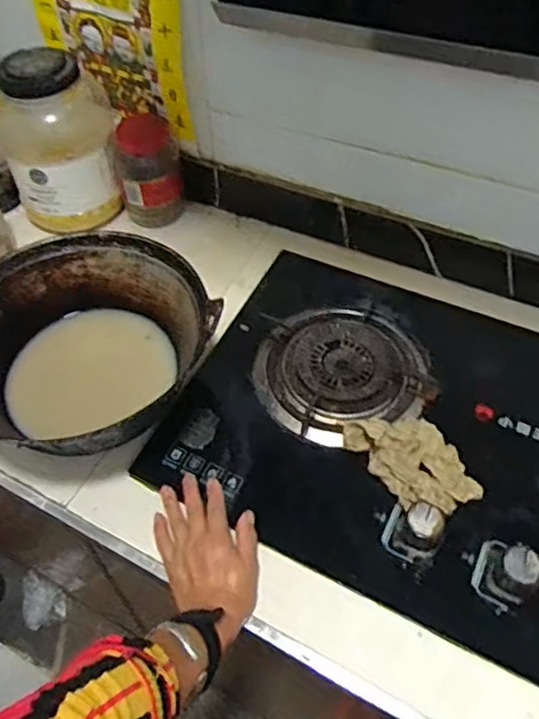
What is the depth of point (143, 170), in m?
0.925
